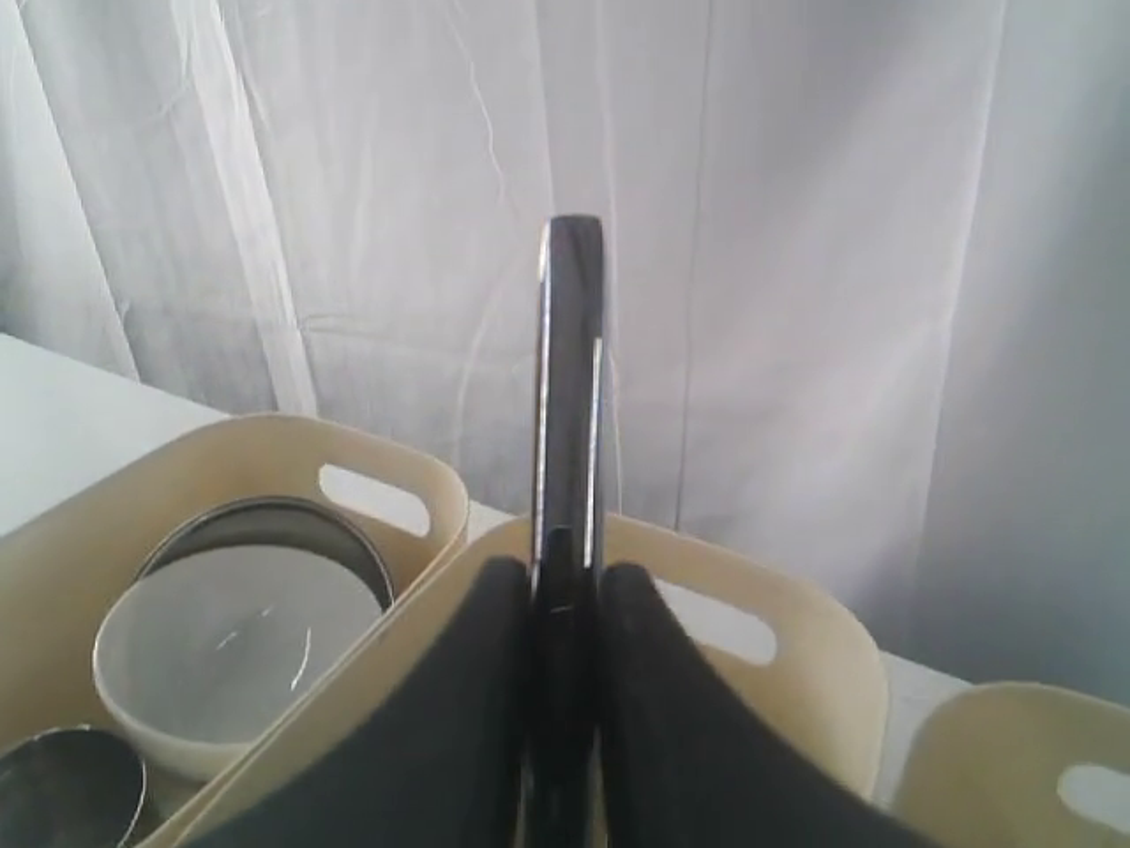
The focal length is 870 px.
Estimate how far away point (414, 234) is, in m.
0.653
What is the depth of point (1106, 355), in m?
0.438
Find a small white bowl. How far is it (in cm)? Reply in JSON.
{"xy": [214, 643], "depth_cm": 37.8}
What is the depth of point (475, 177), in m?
0.598
